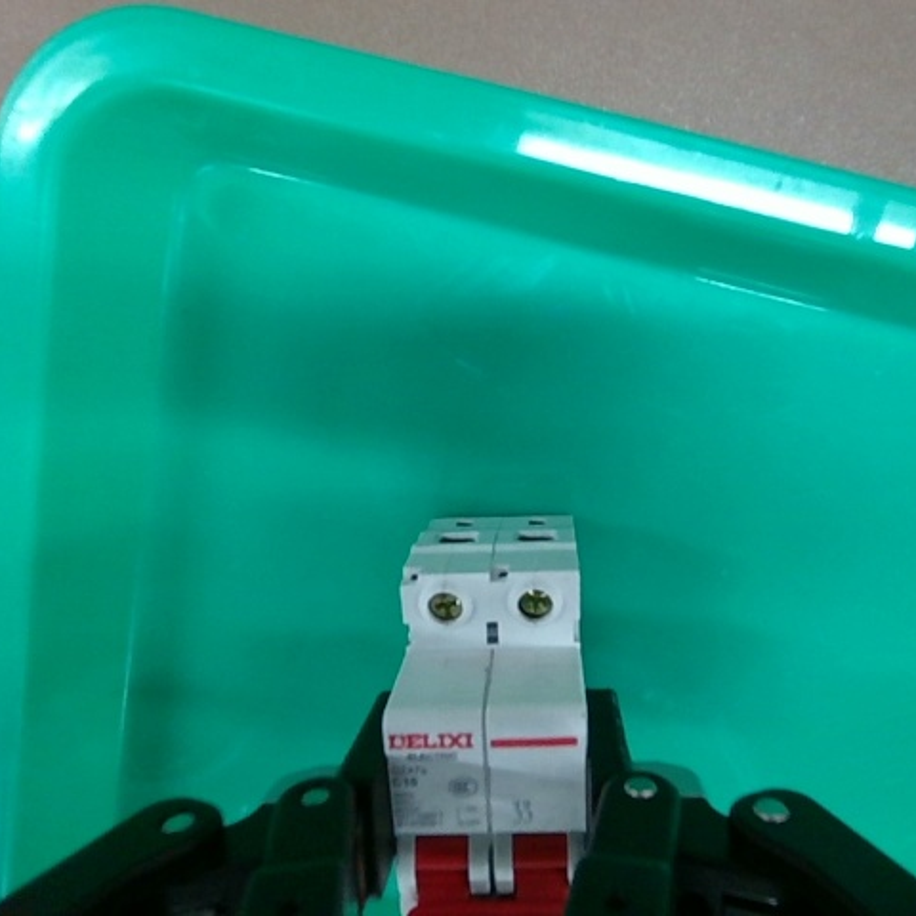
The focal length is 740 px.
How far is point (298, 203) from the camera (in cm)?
17.0
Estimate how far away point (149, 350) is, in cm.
17.7
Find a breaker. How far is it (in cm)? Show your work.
Position in the image: (487, 707)
Endpoints: (384, 715), (586, 715)
Size in pixels = 586 - 384 = 202 px
Real size ≈ 3.5 cm
Distance from the camera = focal length * real size / size in pixels = 740 * 3.5 / 202 = 12.8 cm
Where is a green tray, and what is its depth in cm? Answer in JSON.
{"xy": [321, 296], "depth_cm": 17.5}
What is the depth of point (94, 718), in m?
0.196
